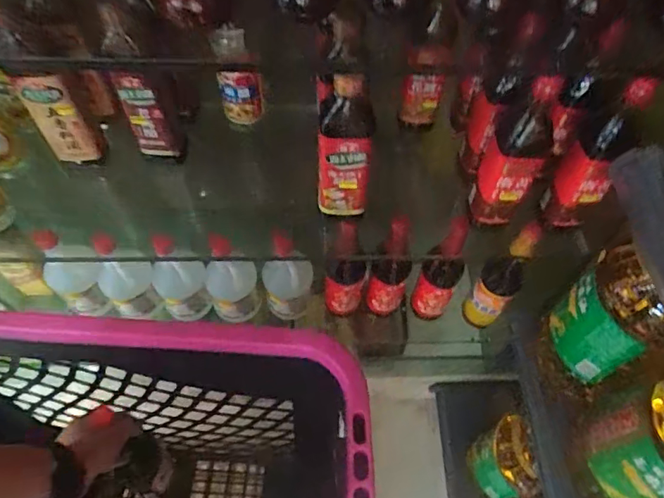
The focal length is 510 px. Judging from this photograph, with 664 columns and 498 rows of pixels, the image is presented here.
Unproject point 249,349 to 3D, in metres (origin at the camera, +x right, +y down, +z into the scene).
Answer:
(-0.082, 0.101, 0.521)

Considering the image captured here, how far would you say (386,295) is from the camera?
2.932ft

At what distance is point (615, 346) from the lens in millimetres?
610

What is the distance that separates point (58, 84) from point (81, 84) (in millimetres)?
113

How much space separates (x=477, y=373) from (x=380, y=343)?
302 millimetres

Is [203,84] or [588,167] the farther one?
[203,84]

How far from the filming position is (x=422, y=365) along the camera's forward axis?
1095 millimetres

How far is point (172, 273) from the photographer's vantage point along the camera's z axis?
87.6cm

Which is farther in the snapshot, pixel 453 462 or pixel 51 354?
pixel 453 462

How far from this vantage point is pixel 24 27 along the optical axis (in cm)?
59.2

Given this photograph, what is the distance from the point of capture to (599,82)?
1.968 ft

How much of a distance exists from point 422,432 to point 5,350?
94.9 centimetres

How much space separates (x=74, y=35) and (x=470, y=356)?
88.3 centimetres

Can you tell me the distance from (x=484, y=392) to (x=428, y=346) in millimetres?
300

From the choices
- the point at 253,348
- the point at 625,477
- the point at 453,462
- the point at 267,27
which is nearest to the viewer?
the point at 253,348

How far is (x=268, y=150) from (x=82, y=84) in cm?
27.4

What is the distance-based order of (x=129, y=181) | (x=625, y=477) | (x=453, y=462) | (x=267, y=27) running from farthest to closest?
(x=453, y=462), (x=129, y=181), (x=267, y=27), (x=625, y=477)

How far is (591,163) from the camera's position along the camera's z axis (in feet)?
1.96

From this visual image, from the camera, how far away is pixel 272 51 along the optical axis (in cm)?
70.6

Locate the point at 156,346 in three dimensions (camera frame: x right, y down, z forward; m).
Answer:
(-0.179, 0.100, 0.534)

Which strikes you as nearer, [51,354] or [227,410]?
[51,354]

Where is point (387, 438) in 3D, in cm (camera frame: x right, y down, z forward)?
(13.8, 46.9, 127.4)

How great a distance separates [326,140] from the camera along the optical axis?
577mm
